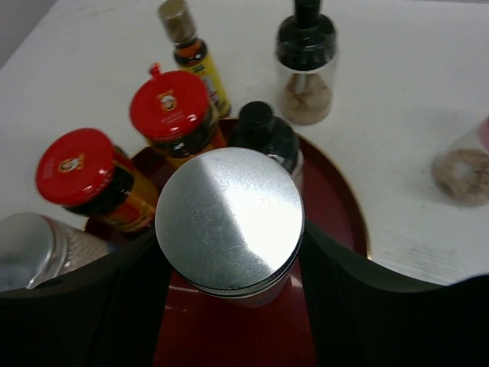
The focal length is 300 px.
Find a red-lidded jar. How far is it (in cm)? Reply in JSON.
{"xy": [85, 175], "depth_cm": 22.1}
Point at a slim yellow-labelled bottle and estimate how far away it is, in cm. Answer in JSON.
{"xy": [192, 56], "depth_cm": 29.8}
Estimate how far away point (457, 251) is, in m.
0.280
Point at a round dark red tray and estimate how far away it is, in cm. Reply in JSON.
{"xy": [204, 332], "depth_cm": 28.9}
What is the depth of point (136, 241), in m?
0.113
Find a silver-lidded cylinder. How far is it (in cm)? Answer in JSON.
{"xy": [230, 219], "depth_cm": 11.3}
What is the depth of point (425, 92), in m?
0.356
